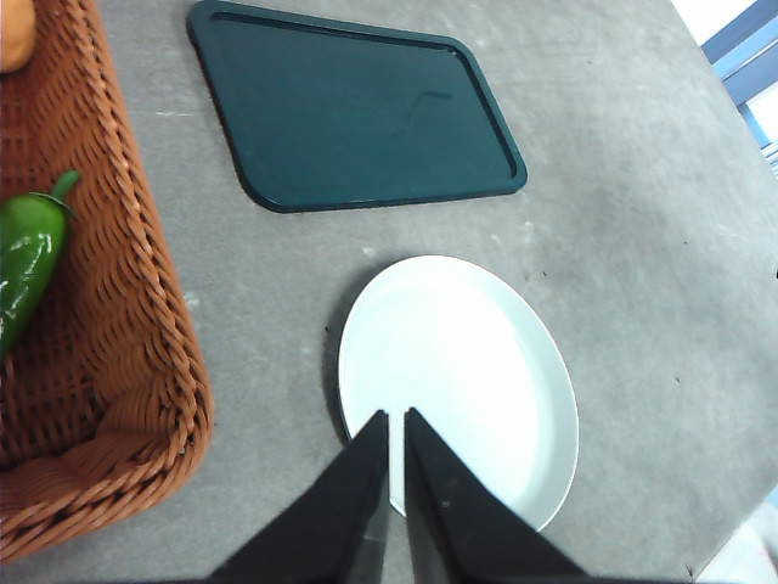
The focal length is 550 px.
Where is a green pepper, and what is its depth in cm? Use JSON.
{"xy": [33, 218], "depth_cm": 23.1}
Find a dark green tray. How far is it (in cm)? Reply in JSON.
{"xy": [344, 114], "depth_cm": 41.0}
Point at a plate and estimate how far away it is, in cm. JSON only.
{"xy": [441, 341], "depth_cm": 37.1}
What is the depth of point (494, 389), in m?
0.378
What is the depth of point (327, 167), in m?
0.380
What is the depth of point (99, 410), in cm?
24.4
